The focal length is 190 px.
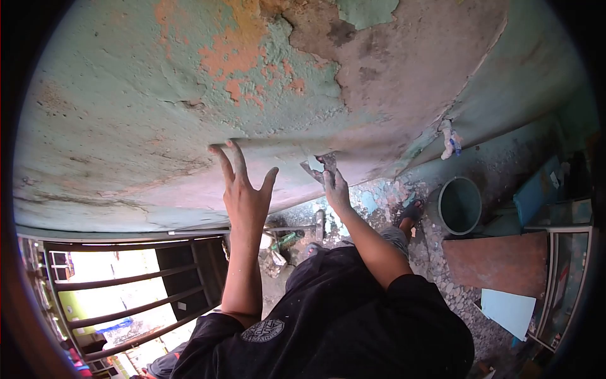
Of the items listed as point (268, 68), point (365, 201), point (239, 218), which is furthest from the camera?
point (365, 201)

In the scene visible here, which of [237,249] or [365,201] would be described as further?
[365,201]

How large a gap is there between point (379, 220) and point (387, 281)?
0.998m

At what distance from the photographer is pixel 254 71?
0.167 m

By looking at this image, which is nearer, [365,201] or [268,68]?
[268,68]

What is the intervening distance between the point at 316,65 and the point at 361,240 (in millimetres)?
405

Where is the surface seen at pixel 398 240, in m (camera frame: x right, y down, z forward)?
(0.337, 0.215, 0.663)

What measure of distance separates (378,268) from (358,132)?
313mm

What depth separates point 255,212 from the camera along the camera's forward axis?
0.960ft

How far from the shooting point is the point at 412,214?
124.1 centimetres

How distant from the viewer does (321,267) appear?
0.475 m

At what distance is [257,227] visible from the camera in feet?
0.969

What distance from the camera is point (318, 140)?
392 millimetres

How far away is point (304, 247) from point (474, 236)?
4.378ft

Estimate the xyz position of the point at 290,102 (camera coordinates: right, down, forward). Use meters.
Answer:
(-0.026, -0.108, 0.239)

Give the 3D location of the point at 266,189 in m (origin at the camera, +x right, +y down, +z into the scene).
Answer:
(-0.073, 0.007, 0.322)

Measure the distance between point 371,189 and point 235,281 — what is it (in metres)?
1.196

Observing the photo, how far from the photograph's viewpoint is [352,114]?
31.3 cm

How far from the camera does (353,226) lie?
0.488 meters

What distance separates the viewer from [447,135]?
16.59 inches

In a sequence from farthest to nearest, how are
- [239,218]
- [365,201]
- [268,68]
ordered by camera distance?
[365,201] → [239,218] → [268,68]

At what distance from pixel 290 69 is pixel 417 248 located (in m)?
1.485
